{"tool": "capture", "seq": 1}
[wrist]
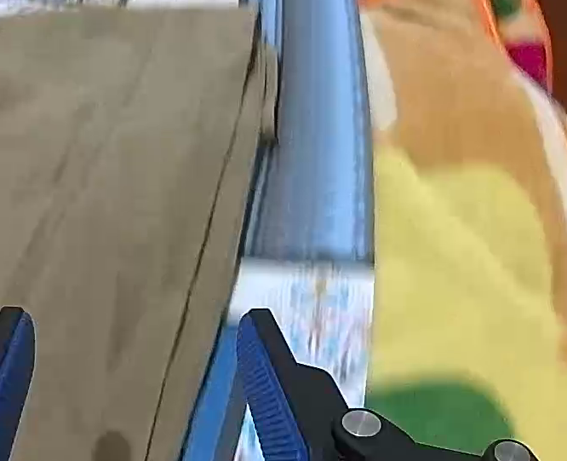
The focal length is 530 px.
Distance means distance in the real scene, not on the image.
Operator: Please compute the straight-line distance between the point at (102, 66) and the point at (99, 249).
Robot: 123 mm
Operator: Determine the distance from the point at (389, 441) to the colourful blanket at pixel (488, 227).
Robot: 201 mm
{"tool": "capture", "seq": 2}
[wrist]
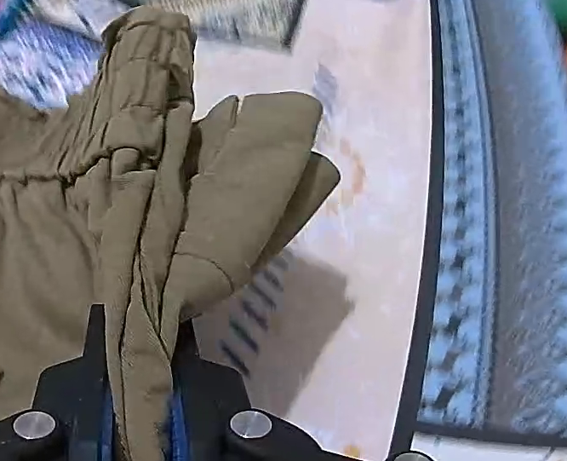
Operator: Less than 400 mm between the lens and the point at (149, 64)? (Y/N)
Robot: Y
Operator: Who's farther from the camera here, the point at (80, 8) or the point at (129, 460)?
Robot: the point at (80, 8)
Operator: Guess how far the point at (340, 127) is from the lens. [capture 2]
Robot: 276 mm
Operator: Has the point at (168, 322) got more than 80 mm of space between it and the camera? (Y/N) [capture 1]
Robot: Y
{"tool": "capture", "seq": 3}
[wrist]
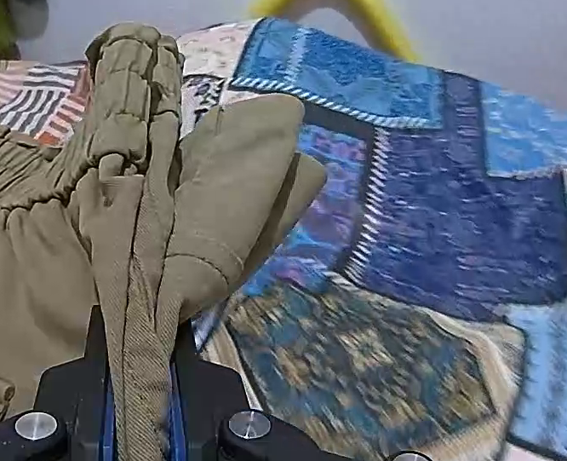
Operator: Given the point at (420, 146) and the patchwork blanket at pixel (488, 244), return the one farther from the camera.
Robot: the point at (420, 146)
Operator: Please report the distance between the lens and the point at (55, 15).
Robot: 1437 mm
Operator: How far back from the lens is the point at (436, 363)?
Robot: 321 mm
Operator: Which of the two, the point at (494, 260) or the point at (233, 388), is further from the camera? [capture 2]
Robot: the point at (494, 260)
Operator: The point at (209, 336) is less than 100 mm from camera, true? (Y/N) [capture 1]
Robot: N
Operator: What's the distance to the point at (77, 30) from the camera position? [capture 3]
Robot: 1465 mm
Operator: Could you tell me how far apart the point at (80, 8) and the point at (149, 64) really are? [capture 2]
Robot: 175 mm
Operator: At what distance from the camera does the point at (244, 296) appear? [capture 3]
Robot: 364 mm
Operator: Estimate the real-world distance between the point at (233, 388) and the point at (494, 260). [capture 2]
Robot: 161 mm
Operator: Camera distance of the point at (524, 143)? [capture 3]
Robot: 523 mm
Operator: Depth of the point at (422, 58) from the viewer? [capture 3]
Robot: 1353 mm
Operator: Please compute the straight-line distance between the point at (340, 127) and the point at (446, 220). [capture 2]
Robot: 77 mm
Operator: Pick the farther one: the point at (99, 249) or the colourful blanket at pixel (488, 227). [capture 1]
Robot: the colourful blanket at pixel (488, 227)
